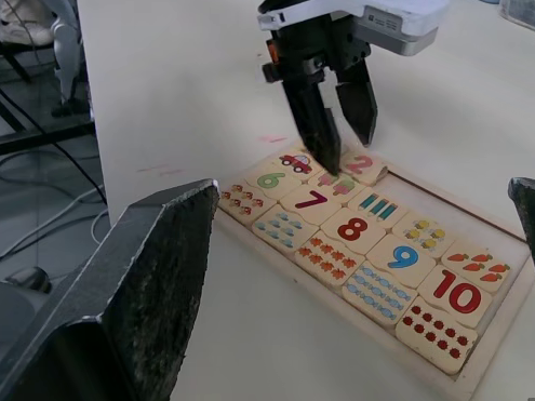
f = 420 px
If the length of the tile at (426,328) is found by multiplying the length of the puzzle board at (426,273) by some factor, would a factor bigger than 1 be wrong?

yes

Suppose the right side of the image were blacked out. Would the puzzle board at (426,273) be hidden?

yes

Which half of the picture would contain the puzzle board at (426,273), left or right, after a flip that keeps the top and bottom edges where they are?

left

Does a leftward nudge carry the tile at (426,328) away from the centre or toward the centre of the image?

toward the centre

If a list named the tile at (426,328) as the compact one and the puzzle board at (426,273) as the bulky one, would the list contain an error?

no

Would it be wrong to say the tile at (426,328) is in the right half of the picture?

no

